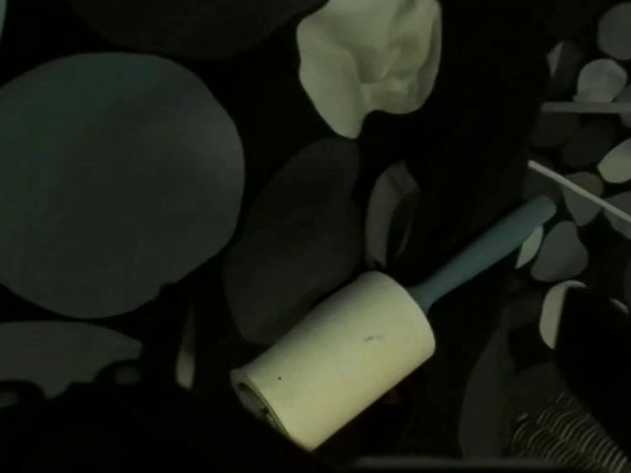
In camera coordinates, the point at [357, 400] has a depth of 38.8 cm.
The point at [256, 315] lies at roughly 35.1 cm from the camera.
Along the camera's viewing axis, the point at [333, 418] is 38.0 cm out.
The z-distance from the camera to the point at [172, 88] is 29.1 cm.
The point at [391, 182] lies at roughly 40.8 cm from the camera.
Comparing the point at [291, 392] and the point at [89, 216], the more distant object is the point at [291, 392].
